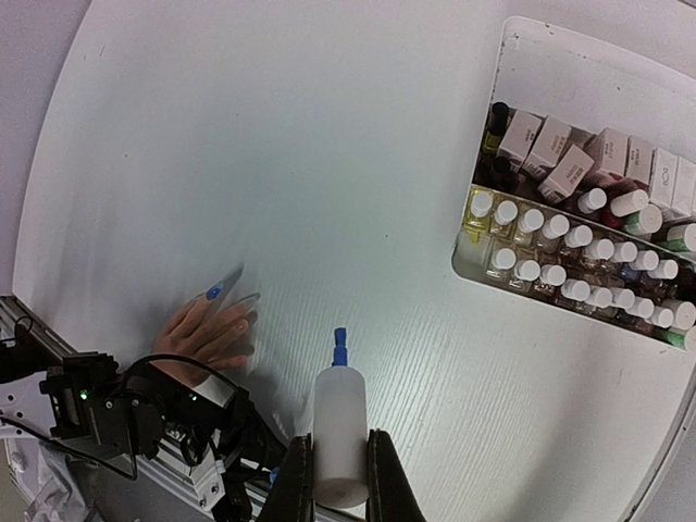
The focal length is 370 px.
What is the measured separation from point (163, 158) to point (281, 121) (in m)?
0.178

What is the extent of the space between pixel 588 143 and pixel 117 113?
2.032ft

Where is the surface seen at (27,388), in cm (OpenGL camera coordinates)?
(-30.8, -12.5, -26.4)

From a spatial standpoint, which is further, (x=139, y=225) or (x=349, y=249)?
(x=139, y=225)

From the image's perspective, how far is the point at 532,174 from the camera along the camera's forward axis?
11.42 inches

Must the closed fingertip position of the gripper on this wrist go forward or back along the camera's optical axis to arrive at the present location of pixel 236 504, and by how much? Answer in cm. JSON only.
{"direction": "forward", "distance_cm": 17.1}

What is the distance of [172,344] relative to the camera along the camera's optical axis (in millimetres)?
392

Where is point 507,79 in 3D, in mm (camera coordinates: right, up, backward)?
(168, 183, -319)

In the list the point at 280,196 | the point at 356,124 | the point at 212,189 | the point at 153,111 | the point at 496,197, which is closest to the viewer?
the point at 496,197

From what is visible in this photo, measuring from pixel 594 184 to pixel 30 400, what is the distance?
548 mm

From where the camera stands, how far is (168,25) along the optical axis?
0.462 meters

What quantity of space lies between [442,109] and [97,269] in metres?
0.520

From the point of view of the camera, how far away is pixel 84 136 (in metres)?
0.513

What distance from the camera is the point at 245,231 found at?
0.406 m

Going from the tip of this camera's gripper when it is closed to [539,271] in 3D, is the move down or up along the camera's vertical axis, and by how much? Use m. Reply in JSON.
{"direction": "up", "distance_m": 0.045}

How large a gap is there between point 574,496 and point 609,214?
29.4 centimetres

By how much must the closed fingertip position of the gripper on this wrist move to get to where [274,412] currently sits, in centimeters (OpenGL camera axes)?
(-7.3, -11.7, -30.0)

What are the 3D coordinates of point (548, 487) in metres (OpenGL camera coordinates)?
(0.219, -0.237, -0.301)

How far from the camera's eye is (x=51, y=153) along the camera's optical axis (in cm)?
54.9

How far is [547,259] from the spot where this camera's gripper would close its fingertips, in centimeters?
25.9

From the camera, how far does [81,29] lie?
55.1 cm

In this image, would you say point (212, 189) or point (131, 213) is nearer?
point (212, 189)

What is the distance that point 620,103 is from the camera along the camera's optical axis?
0.925ft

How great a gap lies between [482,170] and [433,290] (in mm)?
120

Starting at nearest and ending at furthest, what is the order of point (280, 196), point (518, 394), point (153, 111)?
point (518, 394) → point (280, 196) → point (153, 111)

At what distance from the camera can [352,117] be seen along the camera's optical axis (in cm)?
37.0

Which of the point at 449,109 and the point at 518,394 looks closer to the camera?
the point at 518,394
